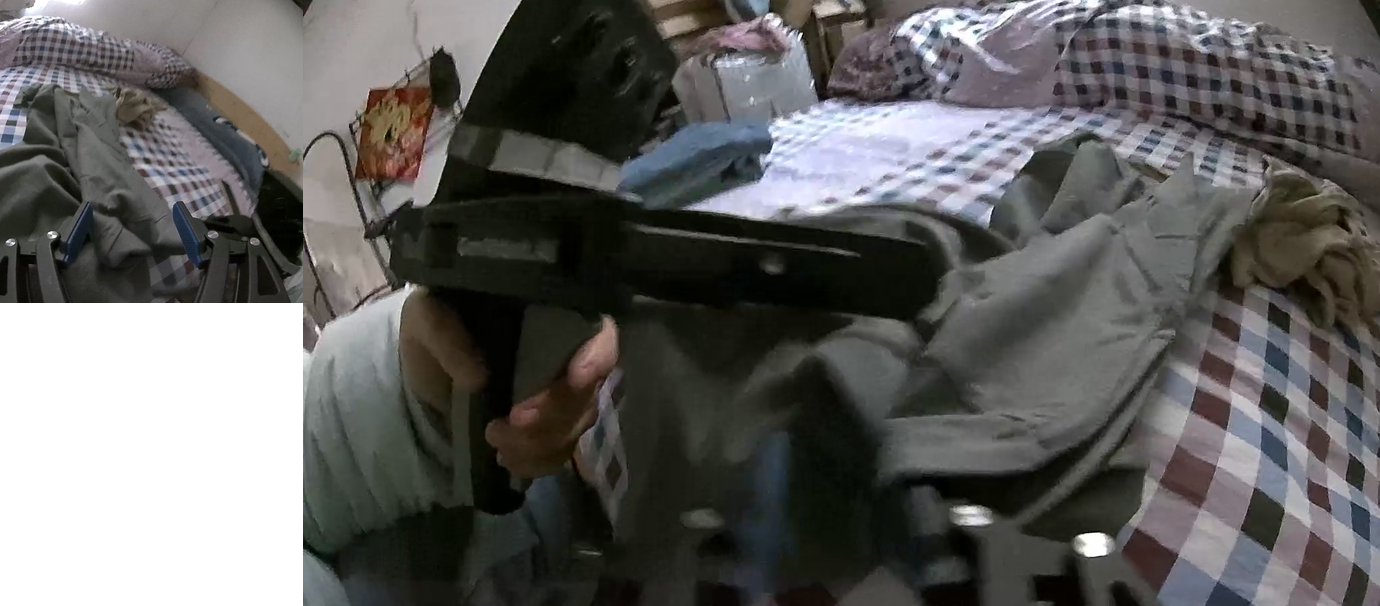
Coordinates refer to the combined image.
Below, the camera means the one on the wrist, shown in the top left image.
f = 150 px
Judging by eye, the spot at pixel (98, 75) is 71.1 centimetres from the camera.
Of the grey-green garment seen at (55, 172) and the tan crumpled garment seen at (136, 109), the one sitting further away is the tan crumpled garment.
The bundled checked duvet seen at (59, 44) sits 49.1 centimetres from the camera.
In the real scene, the grey-green garment seen at (55, 172) and the tan crumpled garment seen at (136, 109) are separated by 33.7 centimetres, point to point.
The z-distance from the camera to the spot at pixel (177, 45) is 134.5 centimetres.
Of the spot at pixel (33, 151) and the spot at pixel (23, 231), the one sitting further away is the spot at pixel (33, 151).
